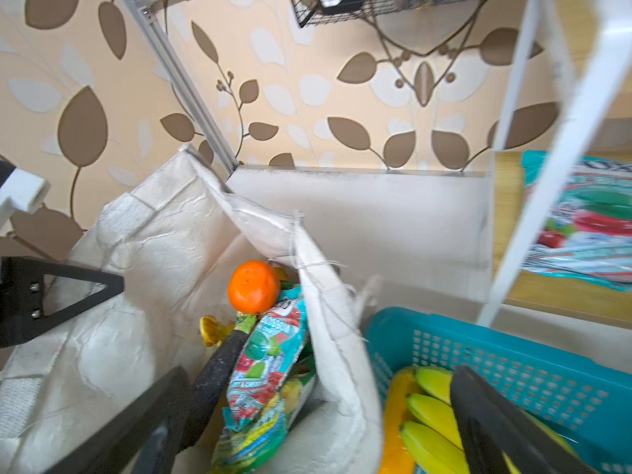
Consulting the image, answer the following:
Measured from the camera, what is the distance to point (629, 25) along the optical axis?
8.9 cm

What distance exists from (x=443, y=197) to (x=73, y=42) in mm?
785

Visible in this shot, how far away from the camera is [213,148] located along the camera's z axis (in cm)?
83.3

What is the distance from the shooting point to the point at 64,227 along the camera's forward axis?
0.553m

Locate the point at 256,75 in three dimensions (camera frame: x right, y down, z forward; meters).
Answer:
(-0.138, -0.352, 0.613)

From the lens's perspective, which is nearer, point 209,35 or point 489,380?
point 489,380

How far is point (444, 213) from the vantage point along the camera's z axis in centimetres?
50.9

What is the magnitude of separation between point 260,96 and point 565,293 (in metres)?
0.664

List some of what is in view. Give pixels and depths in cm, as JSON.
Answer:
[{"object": "dark toy vegetable", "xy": [216, 382], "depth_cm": 33.9}]

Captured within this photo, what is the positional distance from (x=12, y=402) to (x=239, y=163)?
745 mm

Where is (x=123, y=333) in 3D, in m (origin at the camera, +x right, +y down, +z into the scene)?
(-0.202, 0.095, 0.286)

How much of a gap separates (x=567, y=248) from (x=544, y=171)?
4.66 inches

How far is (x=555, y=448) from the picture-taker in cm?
6.7

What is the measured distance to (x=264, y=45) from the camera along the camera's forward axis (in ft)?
1.809

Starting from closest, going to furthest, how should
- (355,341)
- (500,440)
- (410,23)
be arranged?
(500,440) < (355,341) < (410,23)

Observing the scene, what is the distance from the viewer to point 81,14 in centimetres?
52.6

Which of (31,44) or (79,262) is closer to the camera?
(79,262)

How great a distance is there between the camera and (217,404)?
34.6cm
